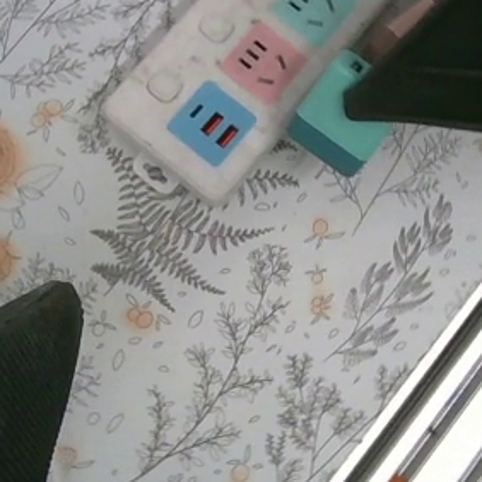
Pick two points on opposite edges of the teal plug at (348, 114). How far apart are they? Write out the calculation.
Actual size ≈ 4.1 cm
Opposite edges: (313, 89), (382, 139)
Apparent size = √((382 − 313)² + (139 − 89)²) = 85 px
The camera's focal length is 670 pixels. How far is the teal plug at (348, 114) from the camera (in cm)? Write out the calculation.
Distance from the camera = focal length × actual size ÷ apparent size = 670 × 4.1 ÷ 85 = 32.3 cm
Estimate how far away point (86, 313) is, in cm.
35.3
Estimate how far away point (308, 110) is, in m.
0.314
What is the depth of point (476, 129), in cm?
27.8
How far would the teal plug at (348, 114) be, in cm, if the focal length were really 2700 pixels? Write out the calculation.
Distance from the camera = focal length × actual size ÷ apparent size = 2700 × 4.1 ÷ 85 = 130.2 cm
